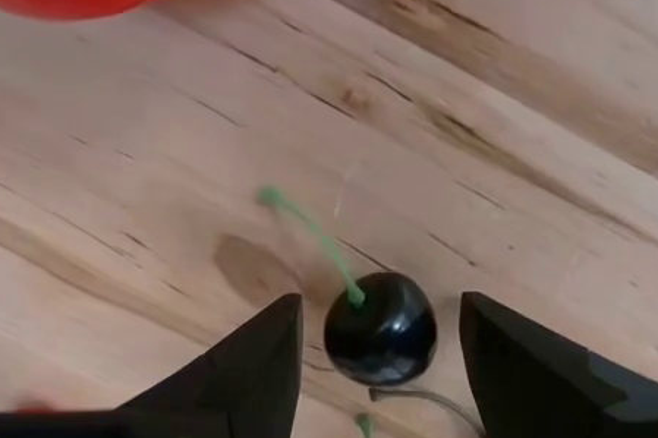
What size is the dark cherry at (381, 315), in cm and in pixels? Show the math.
Physical size: about 2.6 cm
Edge pixels: (381, 273), (381, 385)
Size in the image = 385 - 273 = 112 px
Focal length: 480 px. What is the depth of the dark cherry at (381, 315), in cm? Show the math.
Depth = focal length * physical size / size in the image = 480 * 2.6 / 112 = 11.1 cm
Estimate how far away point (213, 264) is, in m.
0.120
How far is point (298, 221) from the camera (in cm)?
11.1
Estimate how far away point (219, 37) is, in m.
0.096
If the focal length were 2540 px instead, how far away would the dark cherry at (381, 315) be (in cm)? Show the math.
Depth = focal length * physical size / size in the image = 2540 * 2.6 / 112 = 59.0 cm
